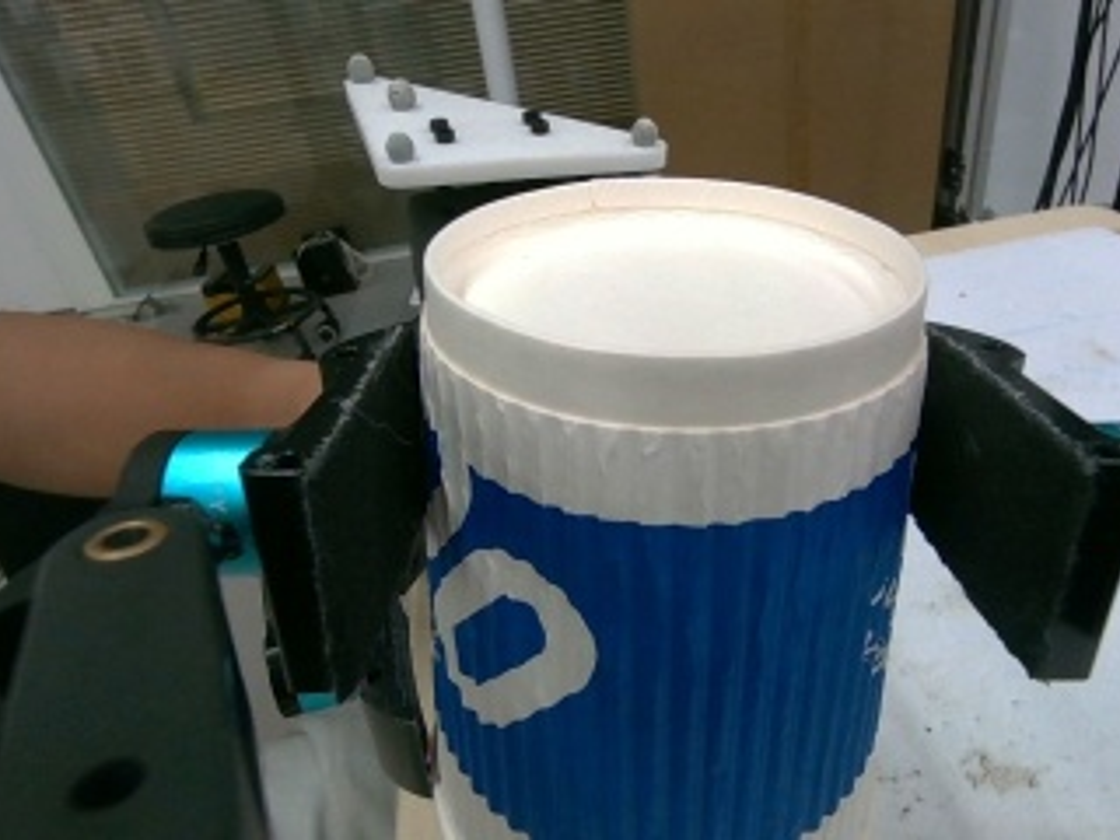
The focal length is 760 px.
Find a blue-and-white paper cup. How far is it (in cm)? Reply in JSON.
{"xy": [677, 337], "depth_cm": 7.8}
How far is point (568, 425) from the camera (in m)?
0.07
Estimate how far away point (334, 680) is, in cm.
8.3
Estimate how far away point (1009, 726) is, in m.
0.25
